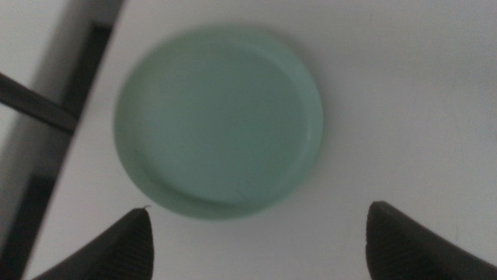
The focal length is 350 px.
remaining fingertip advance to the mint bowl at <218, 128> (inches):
8
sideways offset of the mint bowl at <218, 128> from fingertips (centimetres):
left: 3
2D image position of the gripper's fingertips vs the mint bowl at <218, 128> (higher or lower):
lower
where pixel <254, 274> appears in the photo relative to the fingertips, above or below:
below
